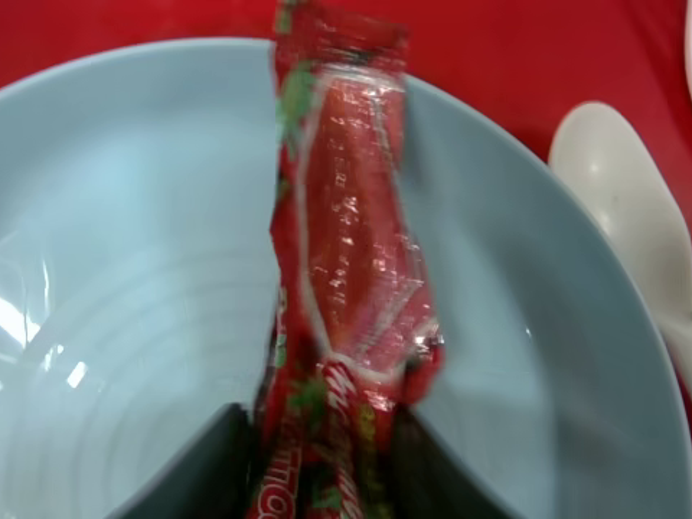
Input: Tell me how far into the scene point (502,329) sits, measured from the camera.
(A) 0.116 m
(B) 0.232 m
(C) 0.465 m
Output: (A) 0.116 m
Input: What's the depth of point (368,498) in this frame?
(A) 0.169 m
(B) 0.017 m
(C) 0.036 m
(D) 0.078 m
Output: (D) 0.078 m
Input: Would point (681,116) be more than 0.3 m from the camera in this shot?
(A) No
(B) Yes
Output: (A) No
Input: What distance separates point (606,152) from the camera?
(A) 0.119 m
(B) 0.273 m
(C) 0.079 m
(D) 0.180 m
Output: (A) 0.119 m
